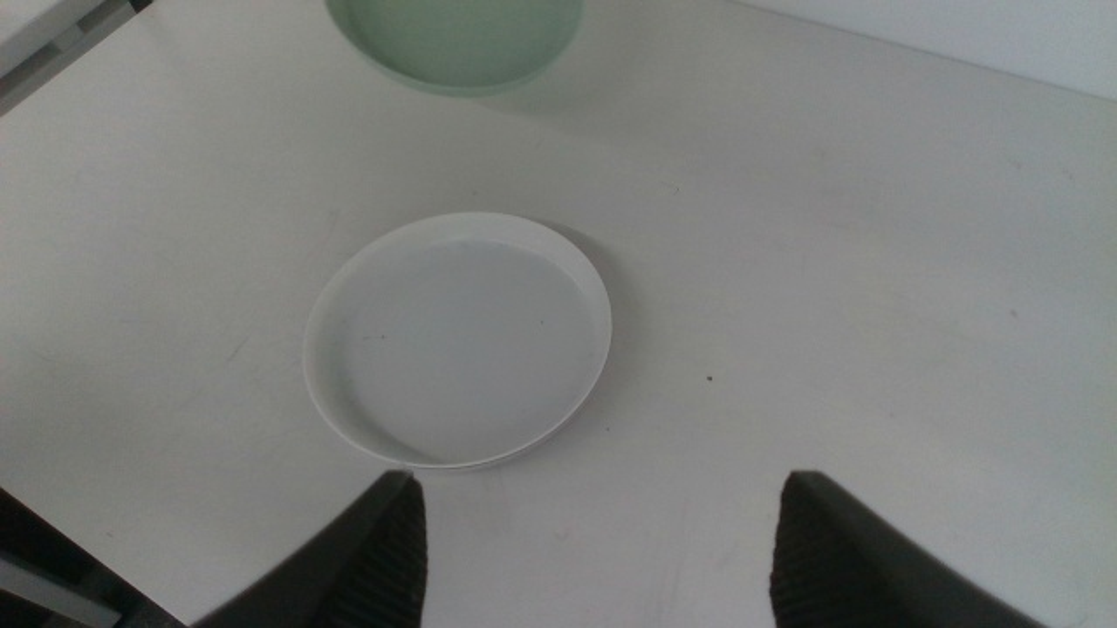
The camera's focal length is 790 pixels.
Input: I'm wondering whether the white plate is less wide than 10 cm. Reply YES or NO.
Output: NO.
